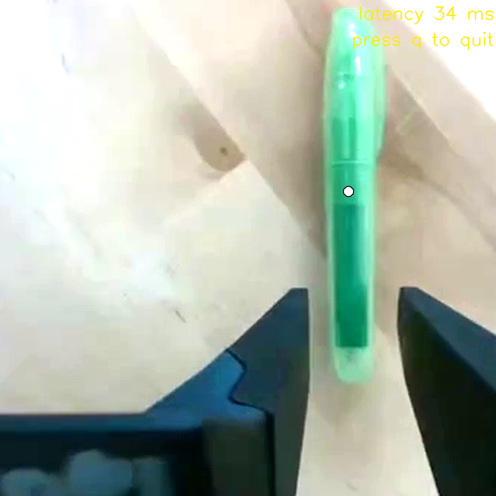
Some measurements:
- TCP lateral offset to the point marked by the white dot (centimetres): 0.3 to the left
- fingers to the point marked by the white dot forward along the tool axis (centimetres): 1.6
